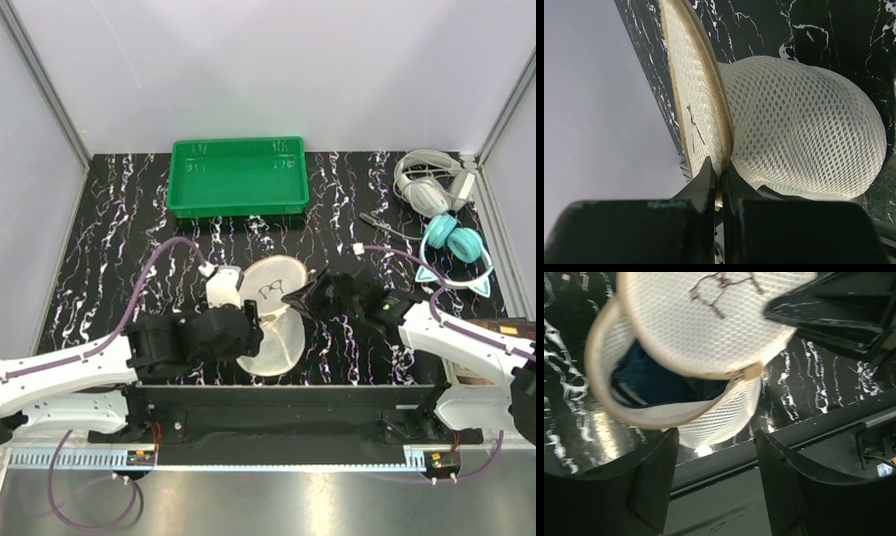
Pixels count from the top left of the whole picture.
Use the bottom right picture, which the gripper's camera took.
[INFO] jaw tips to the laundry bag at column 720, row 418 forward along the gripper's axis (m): 0.044
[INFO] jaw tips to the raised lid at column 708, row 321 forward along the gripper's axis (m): 0.074
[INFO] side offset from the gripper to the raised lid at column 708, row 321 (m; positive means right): -0.008
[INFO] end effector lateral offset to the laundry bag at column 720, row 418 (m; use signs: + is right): 0.001
